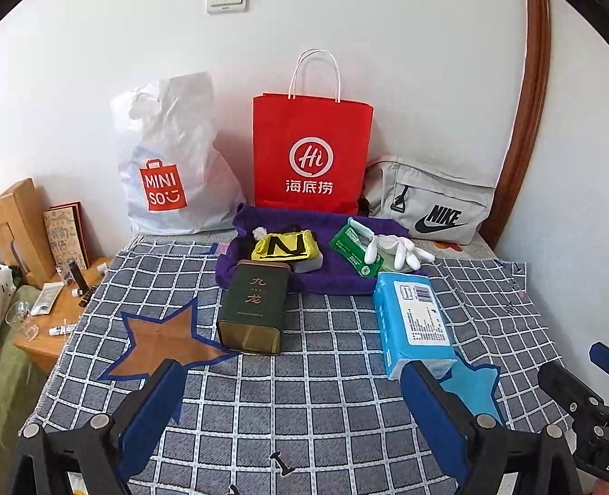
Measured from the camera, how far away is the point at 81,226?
651 mm

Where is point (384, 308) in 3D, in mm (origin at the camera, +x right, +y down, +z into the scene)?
(113, 83, 370)

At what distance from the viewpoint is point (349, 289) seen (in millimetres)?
436

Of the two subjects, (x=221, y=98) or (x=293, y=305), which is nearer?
(x=293, y=305)

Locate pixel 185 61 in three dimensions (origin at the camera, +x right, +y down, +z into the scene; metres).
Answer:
(-0.254, -0.428, 0.481)

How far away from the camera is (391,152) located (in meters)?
0.650

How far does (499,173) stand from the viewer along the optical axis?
684 millimetres

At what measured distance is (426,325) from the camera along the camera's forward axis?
1.096 feet

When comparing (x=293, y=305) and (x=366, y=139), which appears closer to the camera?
(x=293, y=305)

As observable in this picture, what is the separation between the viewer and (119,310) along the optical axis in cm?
36.0

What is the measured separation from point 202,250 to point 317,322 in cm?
26.2

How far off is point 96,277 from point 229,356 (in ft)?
2.002

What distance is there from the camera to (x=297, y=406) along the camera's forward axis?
28.5 centimetres

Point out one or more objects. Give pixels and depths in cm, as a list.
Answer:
- checked tablecloth (325, 401): 29.4 cm
- dark green tin (254, 306): 33.0 cm
- brown star (162, 338): 33.8 cm
- red paper bag (311, 152): 52.3 cm
- yellow-and-black pouch (282, 245): 47.8 cm
- blue tissue pack (415, 324): 33.5 cm

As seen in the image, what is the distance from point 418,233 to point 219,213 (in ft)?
1.445

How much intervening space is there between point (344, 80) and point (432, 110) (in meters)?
0.232

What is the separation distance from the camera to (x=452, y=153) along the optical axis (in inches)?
25.64
